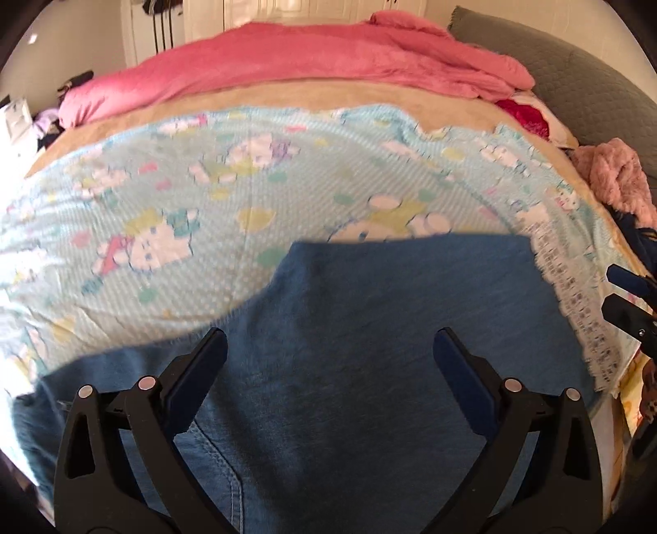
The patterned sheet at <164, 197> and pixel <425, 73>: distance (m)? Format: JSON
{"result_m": 0.870}
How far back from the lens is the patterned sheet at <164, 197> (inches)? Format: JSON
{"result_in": 8.9}
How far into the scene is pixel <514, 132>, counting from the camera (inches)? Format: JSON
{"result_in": 16.7}
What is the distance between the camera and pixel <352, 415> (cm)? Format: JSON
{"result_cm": 12.0}
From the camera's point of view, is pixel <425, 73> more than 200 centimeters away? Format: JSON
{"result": false}
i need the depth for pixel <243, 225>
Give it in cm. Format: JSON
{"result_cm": 21.1}
